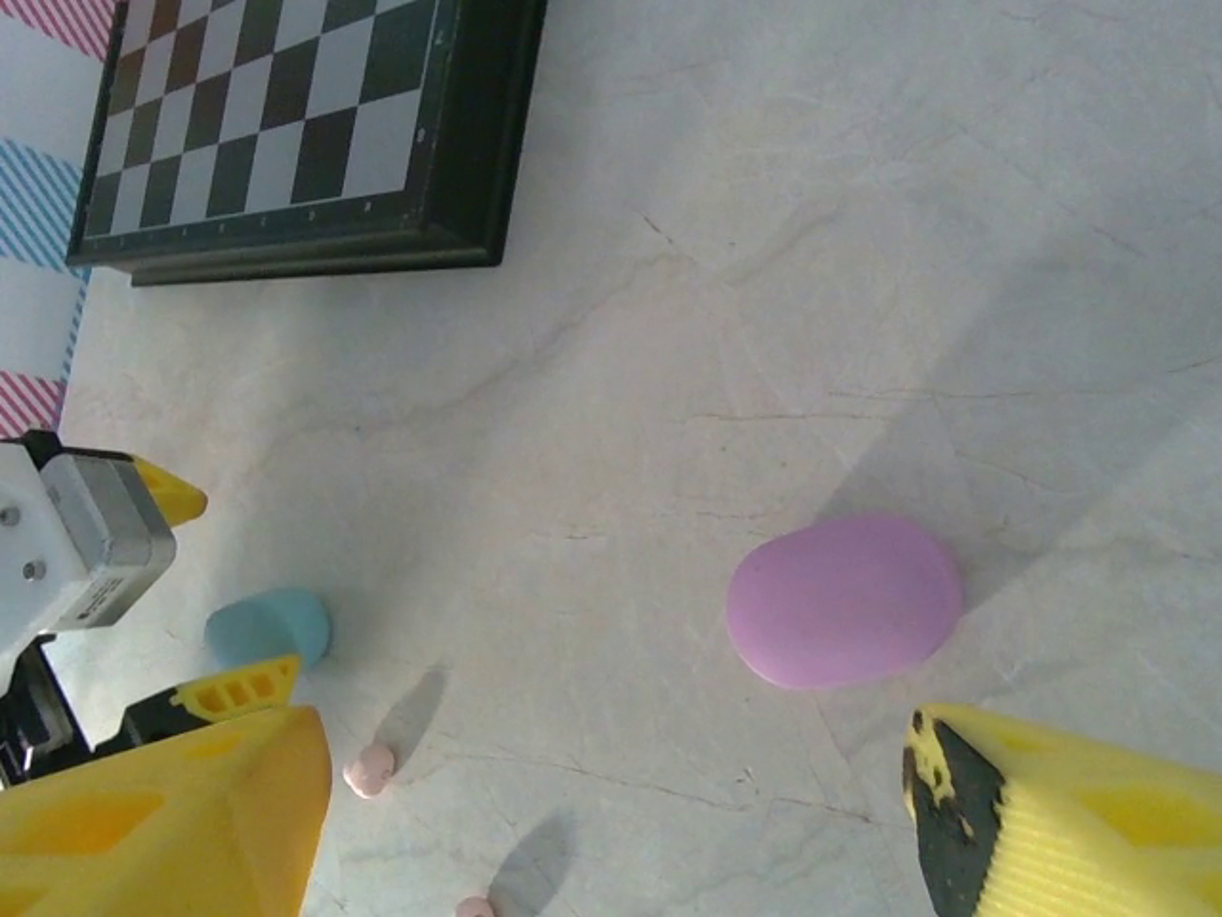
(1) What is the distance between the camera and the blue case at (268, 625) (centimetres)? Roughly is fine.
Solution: 33
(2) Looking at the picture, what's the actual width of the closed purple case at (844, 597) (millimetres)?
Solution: 41
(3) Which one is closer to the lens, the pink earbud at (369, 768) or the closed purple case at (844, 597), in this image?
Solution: closed purple case
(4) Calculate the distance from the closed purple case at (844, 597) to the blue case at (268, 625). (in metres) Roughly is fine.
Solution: 0.25
